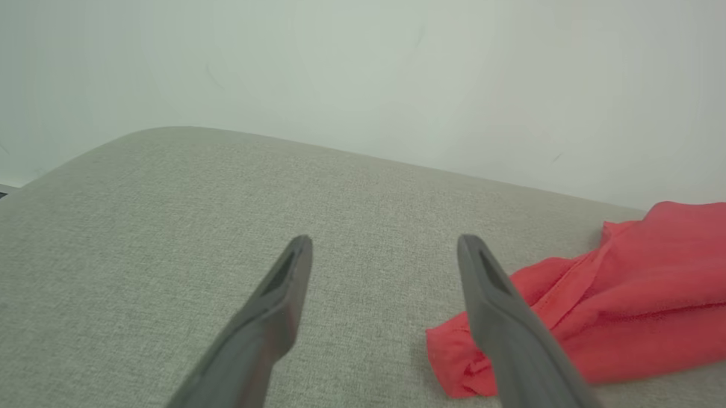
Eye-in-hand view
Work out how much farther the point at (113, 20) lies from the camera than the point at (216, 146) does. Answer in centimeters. 15.1 cm
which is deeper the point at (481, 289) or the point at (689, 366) The point at (689, 366)
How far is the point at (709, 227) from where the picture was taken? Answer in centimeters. 28.3 cm
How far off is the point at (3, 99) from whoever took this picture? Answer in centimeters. 63.7 cm
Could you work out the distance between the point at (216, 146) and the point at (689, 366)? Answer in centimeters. 44.3 cm
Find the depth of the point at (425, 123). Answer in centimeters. 57.2 cm
